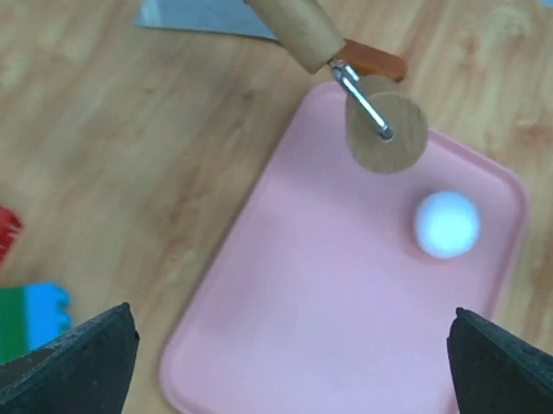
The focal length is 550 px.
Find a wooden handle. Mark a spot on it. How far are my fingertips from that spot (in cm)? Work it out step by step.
Where the fingertips would meet: at (291, 319), depth ~ 14.9 cm
Wooden handle: at (284, 4), depth ~ 22.1 cm
Ahead = object depth - fingertip depth = 22.1 - 14.9 = 7.2 cm
Right of the fingertips ~ -0.3 cm
Down from the fingertips ~ -11.9 cm
Straight-line distance = sqrt(ahead**2 + right**2 + down**2) = sqrt(7.2**2 + (-0.3)**2 + (-11.9)**2) = 13.9 cm
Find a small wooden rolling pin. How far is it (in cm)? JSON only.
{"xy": [385, 116], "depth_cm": 23.3}
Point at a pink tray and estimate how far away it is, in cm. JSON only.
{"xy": [303, 364], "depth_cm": 41.5}
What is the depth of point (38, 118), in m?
0.43
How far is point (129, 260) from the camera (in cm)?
41.2
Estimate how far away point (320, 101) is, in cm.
48.2
